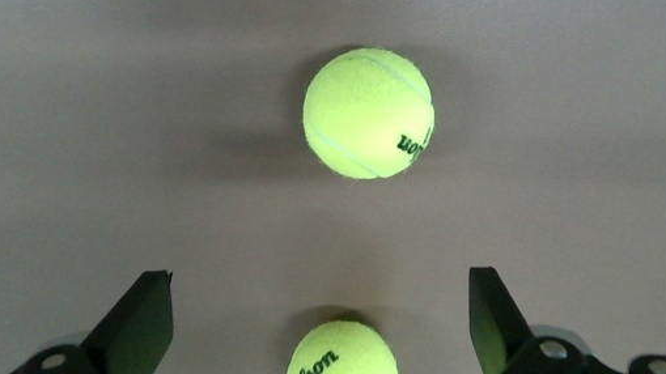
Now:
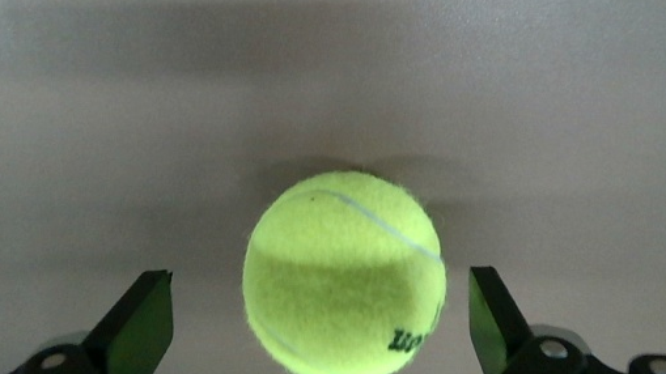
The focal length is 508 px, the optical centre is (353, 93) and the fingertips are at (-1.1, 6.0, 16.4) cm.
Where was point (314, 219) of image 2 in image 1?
[352, 69]
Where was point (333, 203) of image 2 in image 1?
[363, 61]
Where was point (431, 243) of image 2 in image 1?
[424, 92]
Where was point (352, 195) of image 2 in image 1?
[376, 58]
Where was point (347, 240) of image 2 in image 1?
[373, 79]
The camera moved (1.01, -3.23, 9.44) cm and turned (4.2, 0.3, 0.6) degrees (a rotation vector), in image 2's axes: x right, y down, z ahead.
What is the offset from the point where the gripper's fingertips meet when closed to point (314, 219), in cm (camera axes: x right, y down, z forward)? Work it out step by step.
Same point in image 1: (352, 69)
Lens distortion: small
With the camera's turn undone = (352, 69) rotated by (-4.2, -0.3, -0.6) degrees = (349, 106)
Shift in y = 106 - 219 = -113 px
Pixels from centre = 106 - 93 = 13 px
Depth = (focal length * move down - pixels from centre * move ahead) / shift = (508 * (-3.23) - 13 * 9.44) / (-113) = (-1640.84 - 122.72) / (-113) = -1763.56 / (-113) = 15.6 cm
Right of the camera = (x - centre x) * depth / focal length = (314 - 353) * 15.6 / 508 = -1.2 cm
Down from the camera = (y - centre y) * depth / focal length = (219 - 93) * 15.6 / 508 = 3.9 cm
Offset = (right, down, depth) - fingertips = (-1.2, 3.9, 15.6) - (-1.1, 6.0, 16.4) = (-0.1, -2.1, -0.8) cm
Would closing now pinch that exact spot? no
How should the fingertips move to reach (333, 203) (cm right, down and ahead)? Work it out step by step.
Same point in image 1: (363, 61)
Lens distortion: small
With the camera's turn undone = (363, 61) rotated by (-4.2, -0.3, -0.6) degrees = (360, 98)
Shift in y = 98 - 203 = -105 px
Pixels from centre = 98 - 93 = 5 px
Depth = (focal length * move down - pixels from centre * move ahead) / shift = (508 * (-3.23) - 5 * 9.44) / (-105) = (-1640.84 - 47.2) / (-105) = -1688.04 / (-105) = 16.1 cm
Right of the camera = (x - centre x) * depth / focal length = (333 - 353) * 16.1 / 508 = -0.6 cm
Down from the camera = (y - centre y) * depth / focal length = (203 - 93) * 16.1 / 508 = 3.5 cm
Offset = (right, down, depth) - fingertips = (-0.6, 3.5, 16.1) - (-1.1, 6.0, 16.4) = (0.5, -2.5, -0.3) cm
Would closing now pinch that exact spot? no
